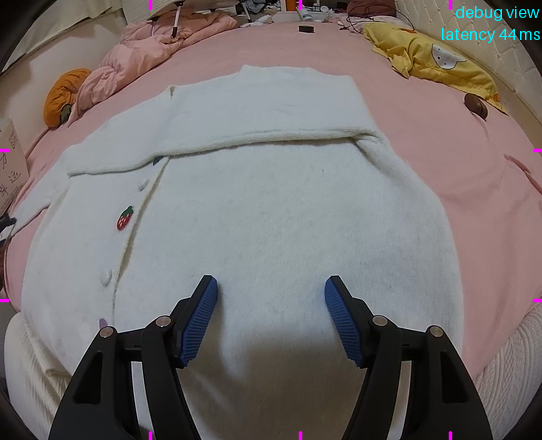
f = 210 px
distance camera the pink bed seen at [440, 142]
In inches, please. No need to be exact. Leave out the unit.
7
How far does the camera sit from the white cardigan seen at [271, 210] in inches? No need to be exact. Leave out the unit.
6
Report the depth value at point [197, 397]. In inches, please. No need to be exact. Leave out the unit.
4
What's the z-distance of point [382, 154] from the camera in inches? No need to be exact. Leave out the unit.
6
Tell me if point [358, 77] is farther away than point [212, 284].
Yes.
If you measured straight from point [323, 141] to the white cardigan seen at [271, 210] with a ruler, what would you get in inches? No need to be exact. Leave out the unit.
3
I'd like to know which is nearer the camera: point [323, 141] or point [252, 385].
point [252, 385]
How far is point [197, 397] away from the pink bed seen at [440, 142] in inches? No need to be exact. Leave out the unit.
14
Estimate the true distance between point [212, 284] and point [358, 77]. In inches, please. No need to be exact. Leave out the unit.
16
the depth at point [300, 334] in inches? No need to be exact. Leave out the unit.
4
